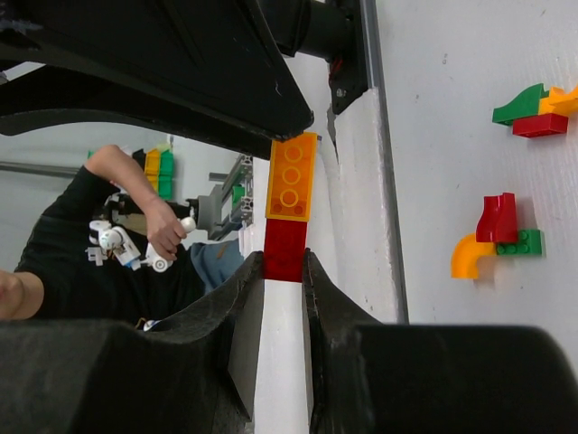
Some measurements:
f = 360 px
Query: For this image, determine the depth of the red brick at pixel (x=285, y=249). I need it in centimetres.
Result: 13.5 centimetres
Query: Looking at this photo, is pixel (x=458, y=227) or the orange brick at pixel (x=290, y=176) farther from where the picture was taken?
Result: pixel (x=458, y=227)
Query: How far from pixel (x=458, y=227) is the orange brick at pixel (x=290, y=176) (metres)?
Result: 0.203 metres
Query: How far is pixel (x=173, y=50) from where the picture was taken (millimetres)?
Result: 101 millimetres
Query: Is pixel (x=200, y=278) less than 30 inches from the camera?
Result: no
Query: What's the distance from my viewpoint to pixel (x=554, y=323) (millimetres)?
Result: 209 millimetres
